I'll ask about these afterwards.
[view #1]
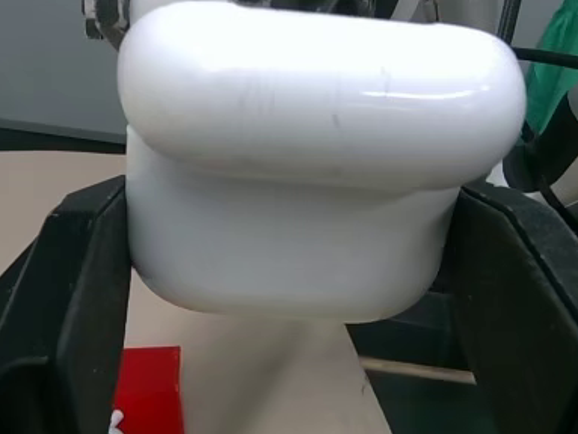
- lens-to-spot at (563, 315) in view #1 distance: 6.7 cm
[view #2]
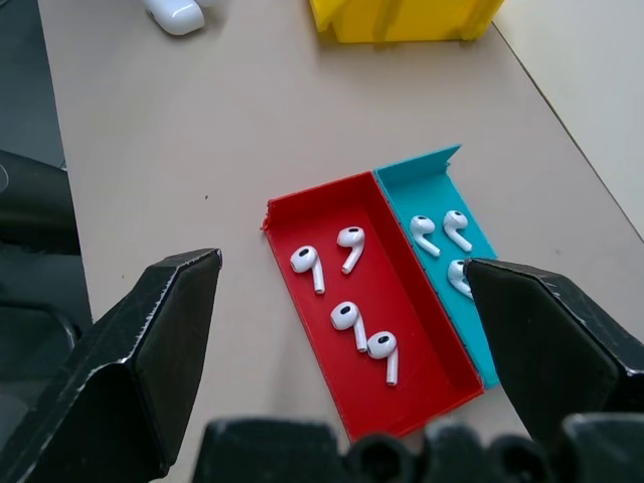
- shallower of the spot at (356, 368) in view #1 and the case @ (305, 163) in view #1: The case @ (305, 163) in view #1
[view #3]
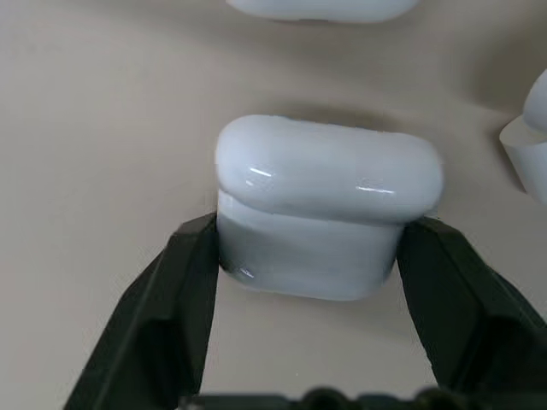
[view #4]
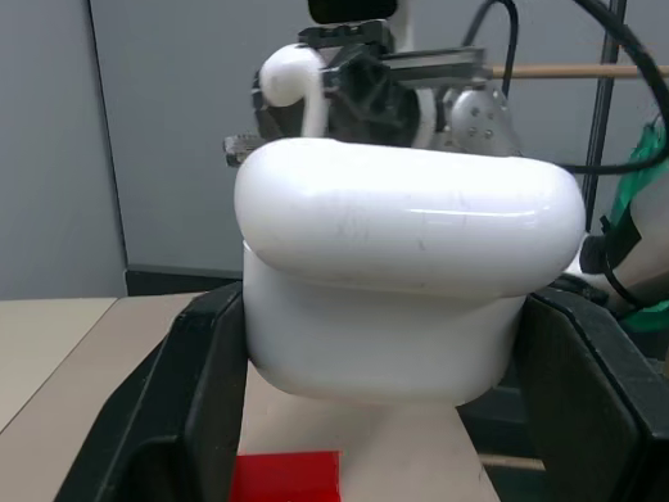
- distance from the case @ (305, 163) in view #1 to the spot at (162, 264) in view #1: 3.1 cm
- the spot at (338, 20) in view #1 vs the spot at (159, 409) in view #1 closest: The spot at (338, 20) in view #1
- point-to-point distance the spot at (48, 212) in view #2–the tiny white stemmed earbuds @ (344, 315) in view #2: 37.7 cm
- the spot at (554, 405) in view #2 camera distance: 7.0 cm
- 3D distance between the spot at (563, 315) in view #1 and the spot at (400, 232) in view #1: 2.6 cm
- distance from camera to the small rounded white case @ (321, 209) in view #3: 7.7 cm
